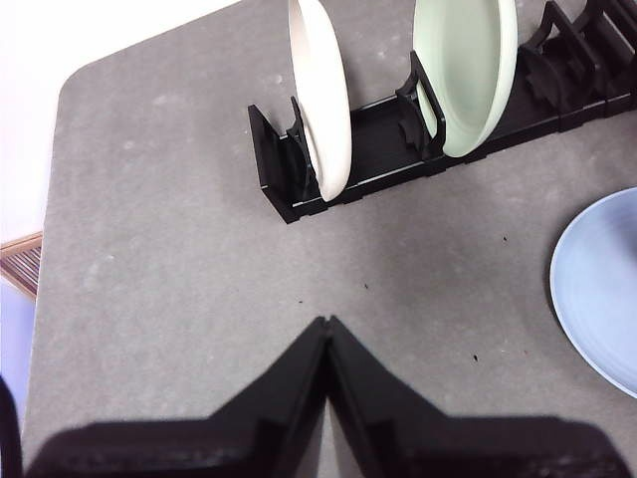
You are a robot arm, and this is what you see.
what is the distance from camera to point <522, 32> minus the distance to the plate at <597, 289>
I need it in centimetres. Tell me briefly. -> 14.9 cm farther.
what is the distance from camera to point <117, 173> minus the distance to point <594, 307>
I need it in centimetres. Tell me briefly. -> 23.5 cm farther.
what is the distance from camera to point <57, 200> minus the distance to point <212, 357>
I need it in centimetres. Tell me briefly. -> 16.6 cm farther.
Can you tell how far point <429, 307> is from the camera (centimetres)? Tell me briefly. -> Maybe 44.8 cm.
How far is it from the plate at <597, 289> over to point <522, 32> (centimetres)? Tell me briefly. -> It's about 33.7 cm.
From where this photo was taken, how far away is point <460, 31> (centimetres)? Tell me briefly. -> Its depth is about 45.8 cm.
